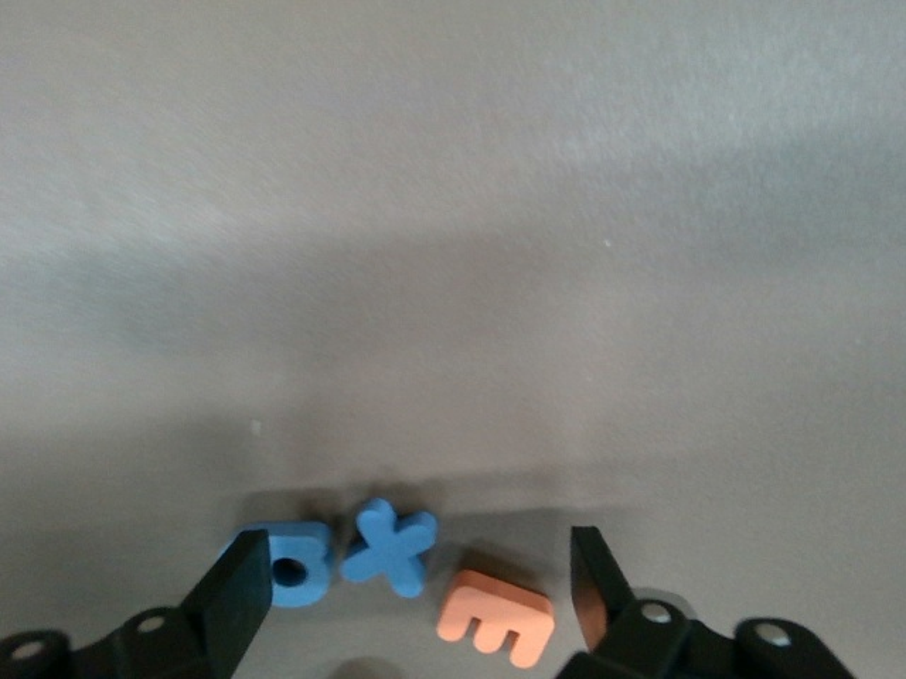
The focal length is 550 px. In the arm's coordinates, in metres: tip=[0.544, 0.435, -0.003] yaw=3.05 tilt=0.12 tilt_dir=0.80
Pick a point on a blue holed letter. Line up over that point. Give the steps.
Blue holed letter: pixel (289, 566)
Spot straight below the gripper: (420, 541)
Gap right in the image: about -0.039 m
Gap up in the image: about -0.007 m
Image right, in the arm's axes = (cos(yaw), sin(yaw)) = (cos(3.05), sin(3.05)) = (-0.996, 0.091)
Image up, in the arm's axes = (-sin(yaw), cos(yaw)) = (-0.091, -0.996)
Move = gap right * image right + gap up * image up = -0.039 * (-0.996, 0.091) + (-0.007) * (-0.091, -0.996) = (0.039, 0.003) m
Target = tip + move = (0.544, 0.435) + (0.039, 0.003) = (0.583, 0.438) m
Distance to move = sqrt(0.039^2 + 0.003^2) = 0.039 m
Lined up to begin with (within 0.02 m)? 0.039 >= 0.02, so no
